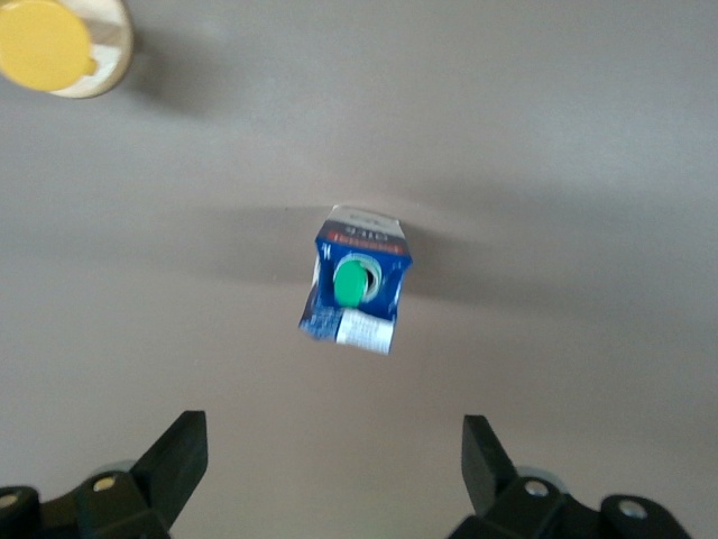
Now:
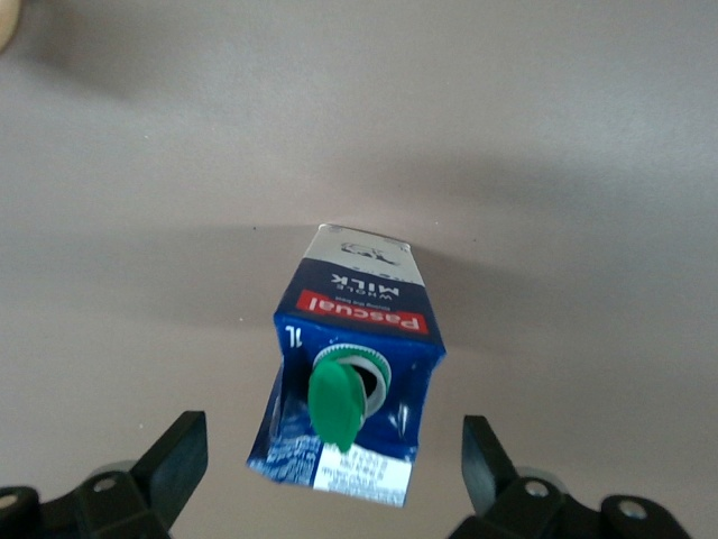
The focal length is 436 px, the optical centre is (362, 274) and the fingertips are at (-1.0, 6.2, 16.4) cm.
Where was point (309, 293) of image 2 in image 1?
[333, 232]
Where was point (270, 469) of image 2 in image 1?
[312, 329]
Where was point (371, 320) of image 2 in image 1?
[370, 246]
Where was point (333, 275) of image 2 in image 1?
[346, 228]
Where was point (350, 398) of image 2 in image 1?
[359, 279]
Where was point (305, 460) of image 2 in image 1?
[332, 323]
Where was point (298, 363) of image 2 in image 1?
[328, 268]
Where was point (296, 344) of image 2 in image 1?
[327, 257]
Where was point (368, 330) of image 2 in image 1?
[369, 250]
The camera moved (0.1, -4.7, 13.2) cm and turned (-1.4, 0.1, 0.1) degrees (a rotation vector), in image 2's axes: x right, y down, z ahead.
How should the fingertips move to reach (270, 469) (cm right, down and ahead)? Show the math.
Match in image 1: (312, 329)
Lens distortion: small
Without the rotation = (312, 329) rotated by (1.4, -0.1, -0.1) degrees = (311, 318)
Disparity in y = 318 - 469 = -151 px
Pixels from centre = 318 - 274 = 44 px
Depth = (focal length * move down - pixels from centre * move ahead) / disparity = (436 * (-4.7) - 44 * 13.2) / (-151) = (-2049.2 - 580.8) / (-151) = -2630 / (-151) = 17.4 cm
Right of the camera = (x - centre x) * depth / focal length = (270 - 362) * 17.4 / 436 = -3.7 cm
Down from the camera = (y - centre y) * depth / focal length = (469 - 274) * 17.4 / 436 = 7.8 cm
From the fingertips = (right, down, depth) - fingertips = (-3.7, 7.8, 17.4) - (-1.0, 6.2, 16.4) = (-2.7, 1.6, 1.0) cm
Would closing now pinch that exact spot? maybe
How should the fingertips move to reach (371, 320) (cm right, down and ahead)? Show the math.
Match in image 1: (370, 246)
Lens distortion: small
Without the rotation = (370, 246) rotated by (1.4, -0.1, -0.1) degrees = (369, 235)
Disparity in y = 235 - 320 = -85 px
Pixels from centre = 235 - 274 = -39 px
Depth = (focal length * move down - pixels from centre * move ahead) / disparity = (436 * (-4.7) - (-39) * 13.2) / (-85) = (-2049.2 - (-514.8)) / (-85) = -1534.4 / (-85) = 18.1 cm
Right of the camera = (x - centre x) * depth / focal length = (371 - 362) * 18.1 / 436 = 0.4 cm
Down from the camera = (y - centre y) * depth / focal length = (320 - 274) * 18.1 / 436 = 1.9 cm
From the fingertips = (right, down, depth) - fingertips = (0.4, 1.9, 18.1) - (-1.0, 6.2, 16.4) = (1.4, -4.3, 1.7) cm
Would closing now pinch that exact spot? no
